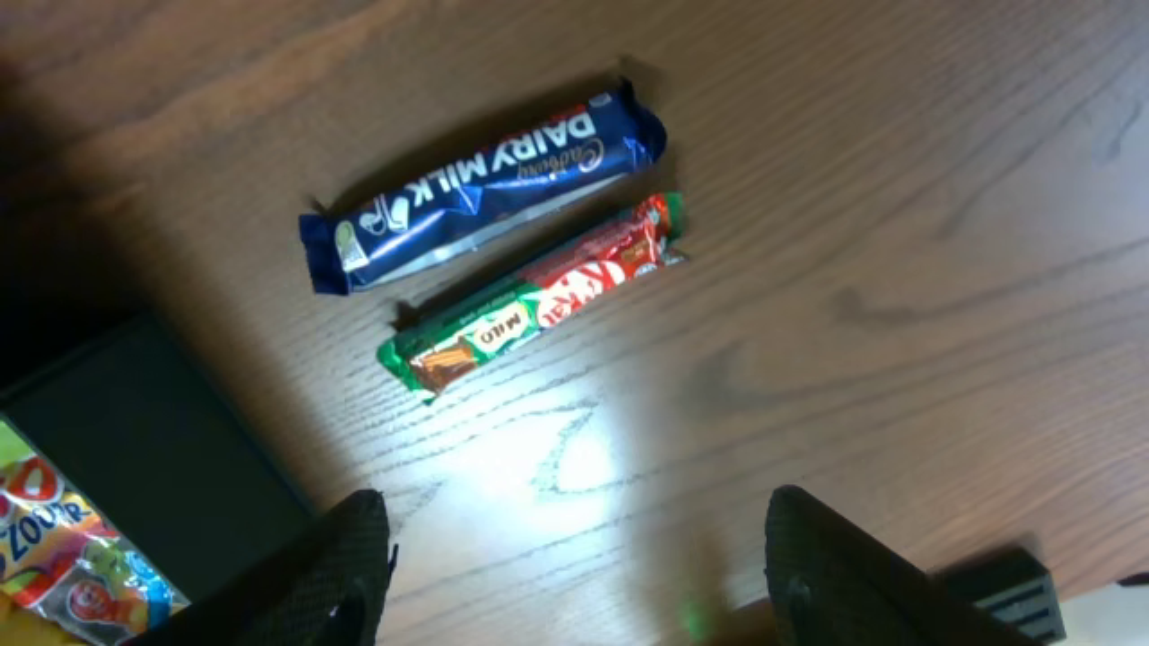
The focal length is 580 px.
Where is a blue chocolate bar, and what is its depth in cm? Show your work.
Pixel: (508, 185)
Endpoints: (308, 265), (656, 120)
Size in the image = sqrt((656 - 308)**2 + (265 - 120)**2) = 377 px
Actual size ~ 14.3 cm
Distance from the camera = focal length * actual size / size in the image = 580 * 14.3 / 377 = 22.0 cm
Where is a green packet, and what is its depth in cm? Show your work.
Pixel: (528, 302)
Endpoints: (397, 377), (682, 214)
Size in the image = sqrt((682 - 397)**2 + (377 - 214)**2) = 328 px
Actual size ~ 13.7 cm
Distance from the camera = focal length * actual size / size in the image = 580 * 13.7 / 328 = 24.2 cm
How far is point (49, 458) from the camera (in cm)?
18.4
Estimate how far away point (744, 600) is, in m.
0.340
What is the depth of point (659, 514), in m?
0.312
